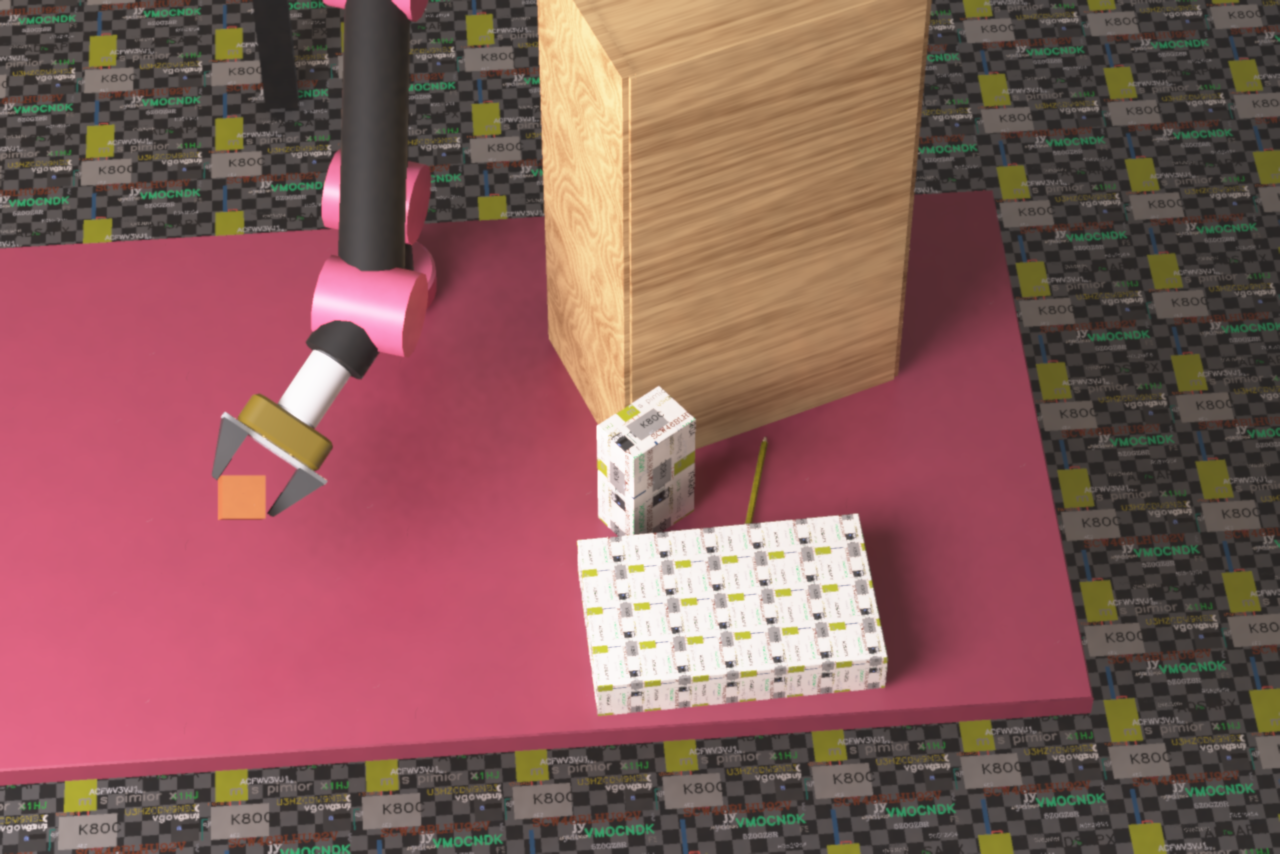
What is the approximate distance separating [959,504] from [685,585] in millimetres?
345

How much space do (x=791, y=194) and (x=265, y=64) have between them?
1893mm

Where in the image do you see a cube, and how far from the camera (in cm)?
[241, 497], 351.2 cm

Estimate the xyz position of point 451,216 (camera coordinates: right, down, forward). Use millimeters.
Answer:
(-288, -322, 5186)

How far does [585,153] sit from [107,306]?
0.72 m

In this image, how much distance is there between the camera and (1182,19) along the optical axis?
545.7 cm

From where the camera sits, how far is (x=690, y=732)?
11.715 feet

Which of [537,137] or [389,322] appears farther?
[537,137]

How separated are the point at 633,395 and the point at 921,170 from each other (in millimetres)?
1673

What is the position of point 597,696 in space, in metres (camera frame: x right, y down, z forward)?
(-0.044, 0.281, 3.540)

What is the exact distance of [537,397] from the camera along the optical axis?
3843 millimetres

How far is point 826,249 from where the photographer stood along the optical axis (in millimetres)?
3630

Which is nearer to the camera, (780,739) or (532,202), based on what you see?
(780,739)

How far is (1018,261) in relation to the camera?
16.817 ft

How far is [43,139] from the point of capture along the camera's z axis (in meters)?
5.29

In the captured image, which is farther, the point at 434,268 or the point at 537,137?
the point at 537,137

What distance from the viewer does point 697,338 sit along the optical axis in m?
3.65

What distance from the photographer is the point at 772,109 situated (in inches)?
134.79
